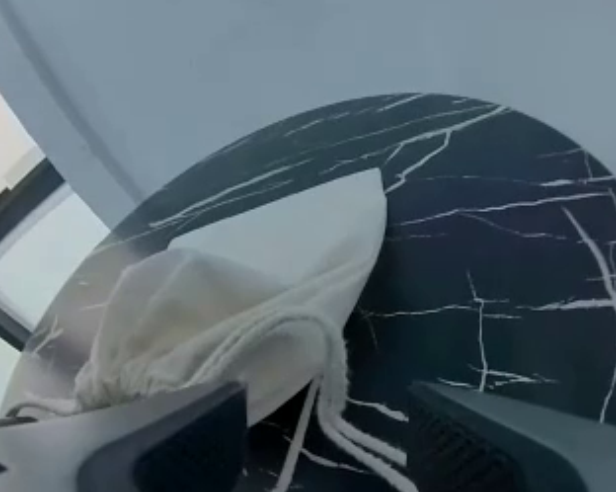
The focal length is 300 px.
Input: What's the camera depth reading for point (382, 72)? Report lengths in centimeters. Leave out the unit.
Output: 77
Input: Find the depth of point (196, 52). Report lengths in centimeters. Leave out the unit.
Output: 60
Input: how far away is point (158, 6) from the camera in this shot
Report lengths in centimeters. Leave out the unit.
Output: 52
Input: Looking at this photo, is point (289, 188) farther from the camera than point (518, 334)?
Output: Yes
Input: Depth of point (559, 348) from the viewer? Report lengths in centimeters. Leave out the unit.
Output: 12
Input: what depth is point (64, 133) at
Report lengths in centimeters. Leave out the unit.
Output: 56
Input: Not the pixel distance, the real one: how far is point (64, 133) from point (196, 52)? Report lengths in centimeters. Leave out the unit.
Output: 37
